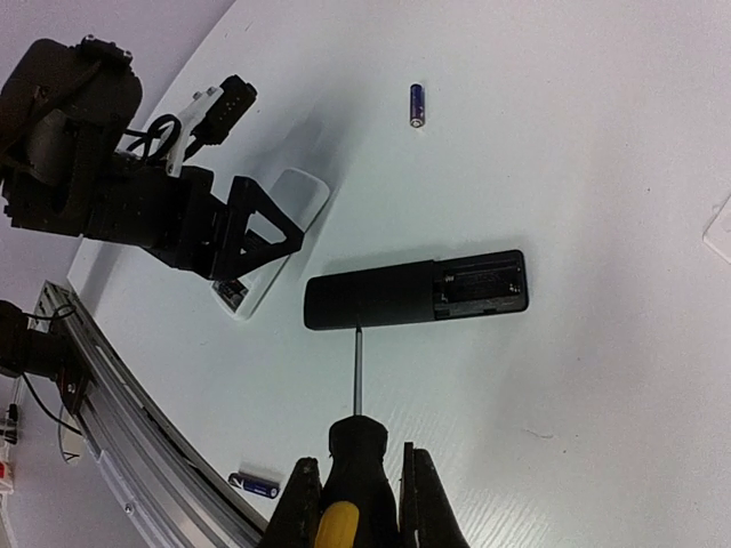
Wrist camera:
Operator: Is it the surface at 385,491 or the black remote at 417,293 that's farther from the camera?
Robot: The black remote at 417,293.
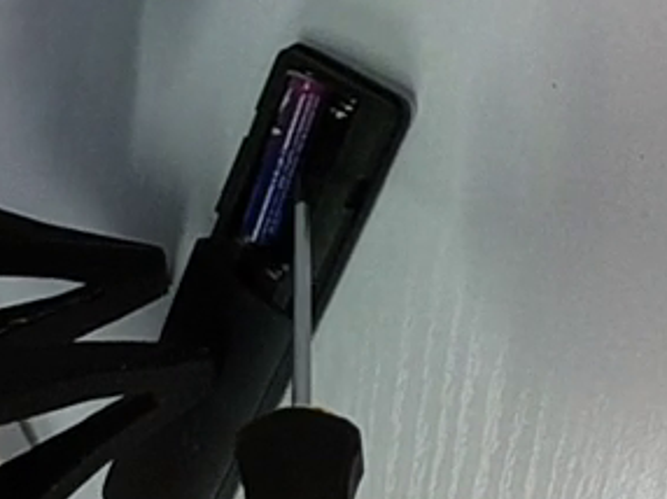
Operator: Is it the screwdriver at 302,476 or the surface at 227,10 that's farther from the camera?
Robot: The surface at 227,10.
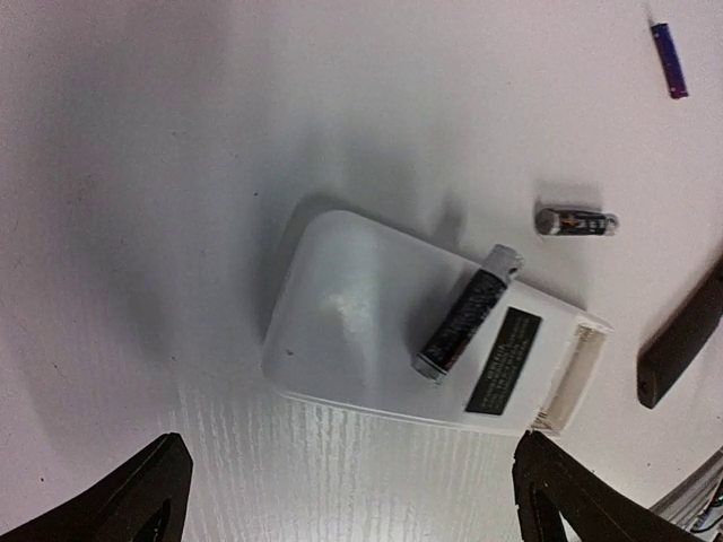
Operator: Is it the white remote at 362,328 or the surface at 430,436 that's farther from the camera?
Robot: The surface at 430,436.
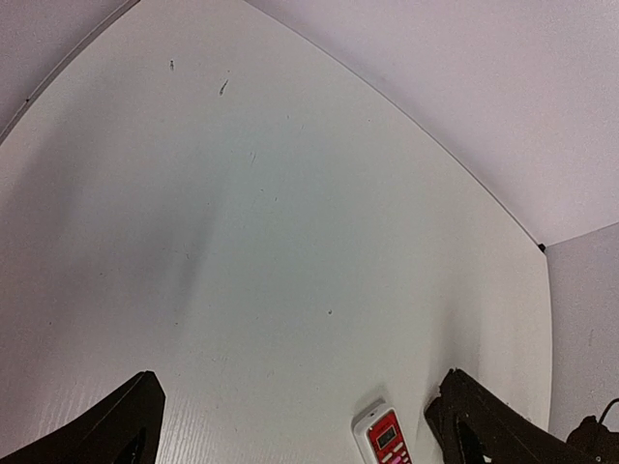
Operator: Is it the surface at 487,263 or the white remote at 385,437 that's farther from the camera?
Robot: The surface at 487,263.
